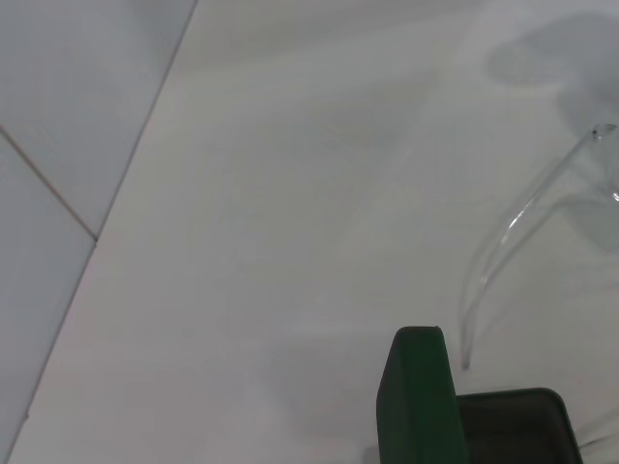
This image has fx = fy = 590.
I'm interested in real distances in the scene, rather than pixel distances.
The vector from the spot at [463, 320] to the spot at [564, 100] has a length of 18.4 cm.
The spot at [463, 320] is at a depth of 32.4 cm.
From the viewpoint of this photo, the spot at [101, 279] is 43.0 cm away.
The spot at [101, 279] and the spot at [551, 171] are 31.5 cm apart.
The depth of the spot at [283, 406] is 32.4 cm.
